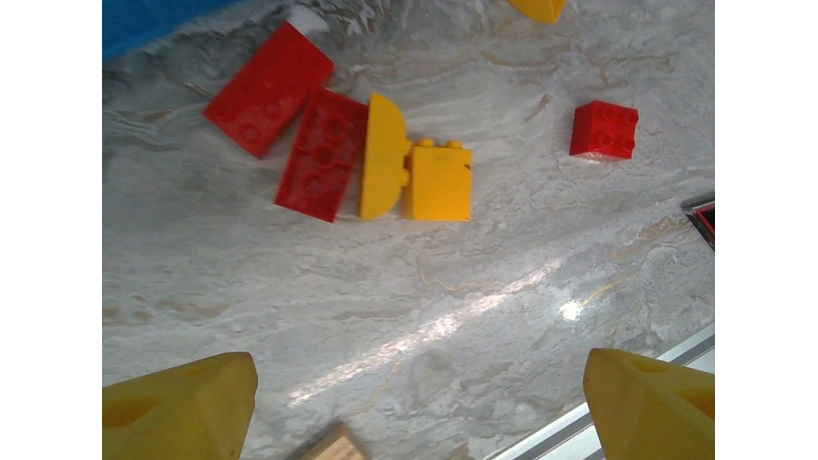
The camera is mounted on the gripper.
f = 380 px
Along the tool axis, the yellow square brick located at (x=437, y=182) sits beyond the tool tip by 119 mm.
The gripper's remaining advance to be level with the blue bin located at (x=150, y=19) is 115 mm.
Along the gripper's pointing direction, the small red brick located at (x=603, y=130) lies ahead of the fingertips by 165 mm.
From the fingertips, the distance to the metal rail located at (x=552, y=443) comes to 219 mm.
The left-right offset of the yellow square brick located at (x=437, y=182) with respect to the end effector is 10 mm to the right.
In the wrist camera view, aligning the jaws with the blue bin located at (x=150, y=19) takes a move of 117 mm to the left and 85 mm up.
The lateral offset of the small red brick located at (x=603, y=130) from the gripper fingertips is 113 mm to the right.
